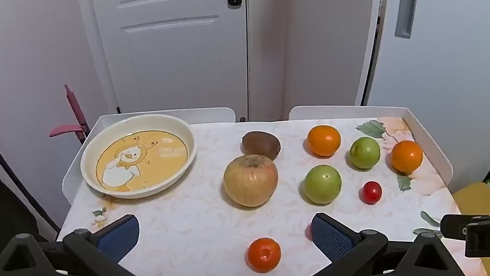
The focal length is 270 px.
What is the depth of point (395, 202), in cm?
35.3
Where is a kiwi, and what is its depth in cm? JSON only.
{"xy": [260, 145], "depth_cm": 42.8}
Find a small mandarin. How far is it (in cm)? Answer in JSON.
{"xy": [264, 253], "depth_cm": 28.6}
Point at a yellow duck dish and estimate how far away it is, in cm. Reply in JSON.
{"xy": [179, 155], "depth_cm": 45.3}
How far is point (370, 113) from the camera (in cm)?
49.7
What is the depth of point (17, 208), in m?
0.556
